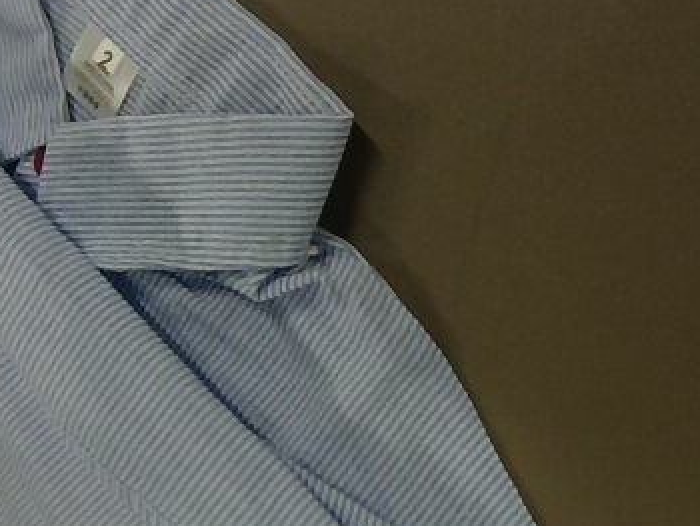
**Question:** If I'm looking through this camera, how far away is the spot at x=501, y=87 (centimeters)?
**Answer:** approximately 25.8 centimetres

**Question:** So how far is the spot at x=575, y=235 from the spot at x=157, y=463 (centimeters)?
**Answer:** approximately 14.3 centimetres

**Question:** Based on this photo, what's the distance between the spot at x=405, y=465 and the spot at x=561, y=195 (centimeters)?
**Answer:** approximately 8.9 centimetres

**Question:** Determine the distance from the spot at x=333, y=393 to the spot at x=321, y=233. Give it in centimeters.
**Answer:** approximately 4.8 centimetres

